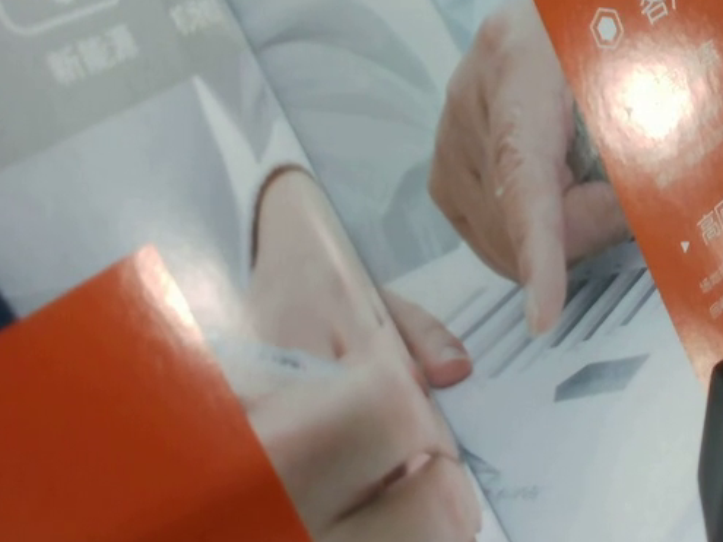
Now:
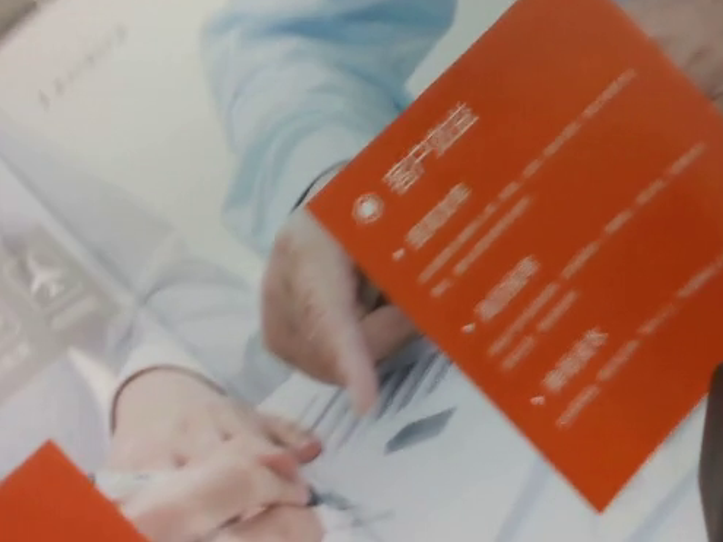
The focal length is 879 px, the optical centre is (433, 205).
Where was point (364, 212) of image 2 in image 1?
[599, 33]
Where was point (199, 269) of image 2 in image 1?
[360, 31]
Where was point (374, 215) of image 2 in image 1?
[610, 42]
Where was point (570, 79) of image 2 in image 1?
out of view
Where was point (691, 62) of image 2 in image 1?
out of view
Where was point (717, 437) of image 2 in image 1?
on the gripper
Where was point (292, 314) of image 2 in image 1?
[477, 152]
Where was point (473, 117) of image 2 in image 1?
out of view
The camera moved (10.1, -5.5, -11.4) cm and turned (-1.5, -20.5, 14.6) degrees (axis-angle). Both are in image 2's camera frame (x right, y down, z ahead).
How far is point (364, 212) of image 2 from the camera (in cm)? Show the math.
Match in image 1: (599, 33)
Lens distortion: small
Without the rotation = (599, 33) rotated by (1.5, 20.5, -14.6) degrees = (900, -102)
Shift in x = 900 - 364 = 536 px
Pixels from centre = 900 - 433 = 467 px
Depth = (focal length * move right - pixels from centre * move ahead) / shift = (879 * 10.1 - 467 * (-11.4)) / 536 = (8877.9 - (-5323.8)) / 536 = 14201.7 / 536 = 26.5 cm
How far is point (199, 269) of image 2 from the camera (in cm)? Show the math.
Match in image 1: (360, 31)
Lens distortion: small
Without the rotation = (360, 31) rotated by (1.5, 20.5, -14.6) degrees = (631, -14)
Shift in x = 631 - 199 = 432 px
Pixels from centre = 631 - 433 = 198 px
Depth = (focal length * move right - pixels from centre * move ahead) / shift = (879 * 10.1 - 198 * (-11.4)) / 432 = (8877.9 - (-2257.2)) / 432 = 11135.1 / 432 = 25.8 cm
